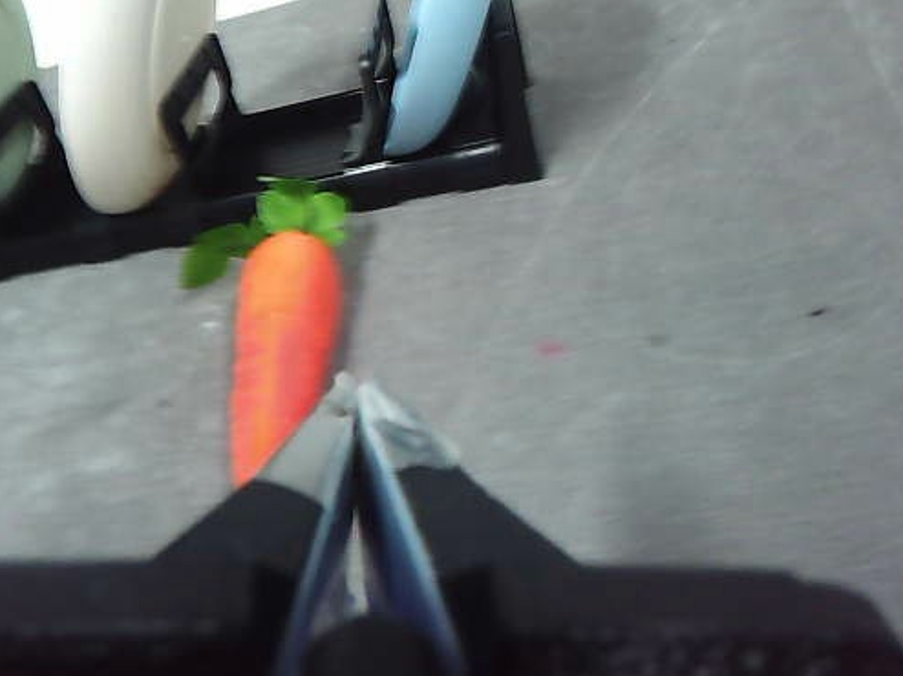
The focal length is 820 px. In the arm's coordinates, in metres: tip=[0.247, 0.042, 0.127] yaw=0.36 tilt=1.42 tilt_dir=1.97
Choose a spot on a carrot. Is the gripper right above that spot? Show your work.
Carrot: at (293, 282)
Where the gripper would land: below the picture
Error right in the picture ~ -0.048 m
Error up in the picture ~ 0.174 m
Picture right, in the arm's axes = (cos(yaw), sin(yaw)) = (cos(0.36), sin(0.36)) = (0.936, 0.352)
Picture up, in the arm's axes = (-sin(yaw), cos(yaw)) = (-0.352, 0.936)
Move = error right * picture right + error up * picture up = -0.048 * (0.936, 0.352) + 0.174 * (-0.352, 0.936) = (-0.106, 0.146) m
New position = tip + move = (0.247, 0.042) + (-0.106, 0.146) = (0.141, 0.188) m
Distance to move = sqrt((-0.106)**2 + 0.146**2) = 0.180 m
Lined up (within 0.02 m)? 0.180 >= 0.02, so no
